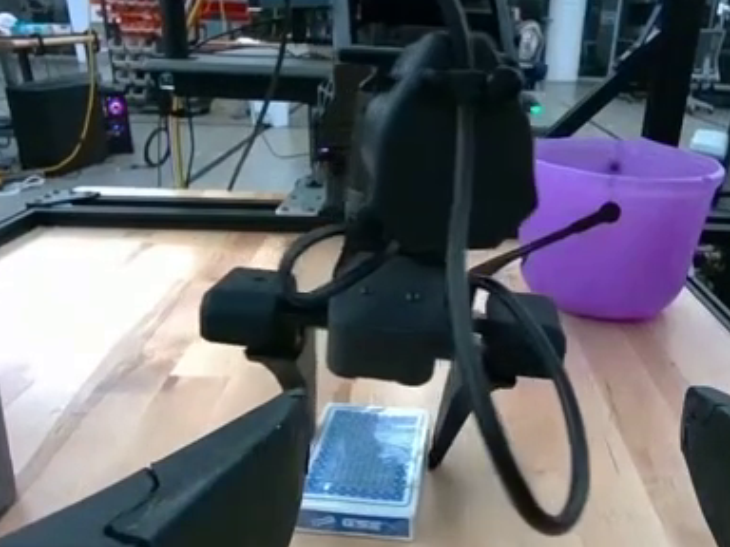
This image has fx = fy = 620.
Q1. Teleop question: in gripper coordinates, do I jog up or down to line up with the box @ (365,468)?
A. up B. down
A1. B

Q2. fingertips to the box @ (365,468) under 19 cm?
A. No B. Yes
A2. A

